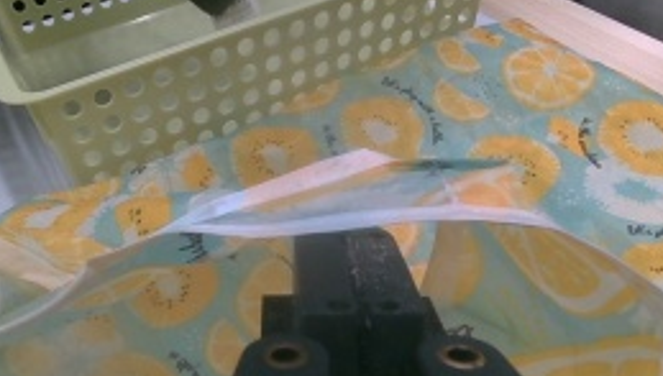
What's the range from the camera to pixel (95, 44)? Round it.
16 inches
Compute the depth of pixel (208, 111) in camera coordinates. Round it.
11 inches
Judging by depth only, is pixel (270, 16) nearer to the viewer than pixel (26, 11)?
yep
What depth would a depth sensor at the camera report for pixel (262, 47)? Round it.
11 inches
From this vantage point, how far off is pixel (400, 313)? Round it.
3 inches
